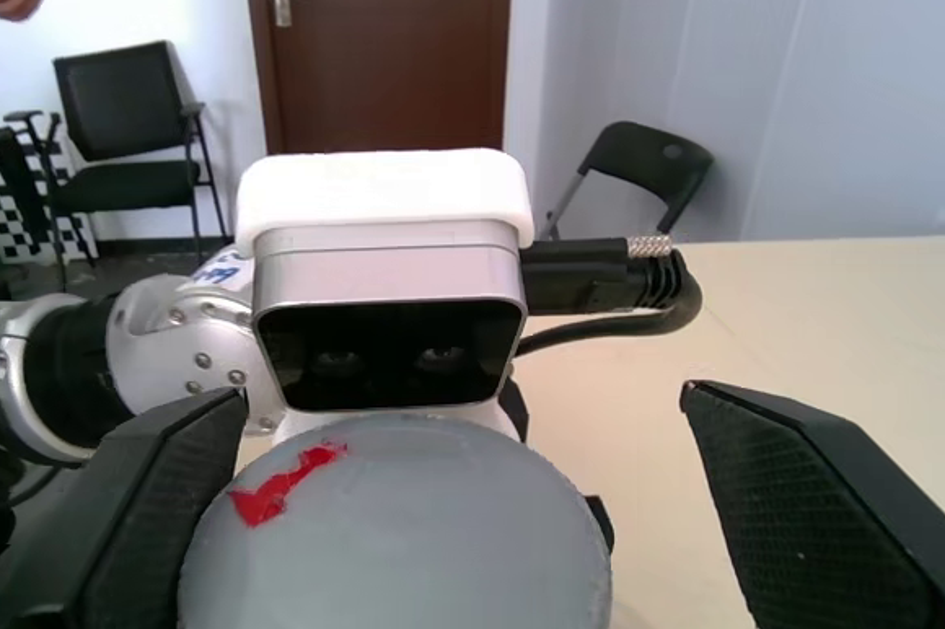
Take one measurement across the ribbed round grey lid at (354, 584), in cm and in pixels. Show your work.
Physical size ≈ 4.8 cm
Endpoints: (181, 584), (610, 584)
Size in pixels = 610 - 181 = 429 px
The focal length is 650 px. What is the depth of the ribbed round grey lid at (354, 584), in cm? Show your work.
Depth = focal length * physical size / size in pixels = 650 * 4.8 / 429 = 7.3 cm
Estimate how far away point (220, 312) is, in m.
0.207
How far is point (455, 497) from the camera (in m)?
0.078
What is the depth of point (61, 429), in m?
0.233
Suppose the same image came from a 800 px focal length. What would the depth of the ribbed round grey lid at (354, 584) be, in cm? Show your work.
Depth = focal length * physical size / size in pixels = 800 * 4.8 / 429 = 9.0 cm
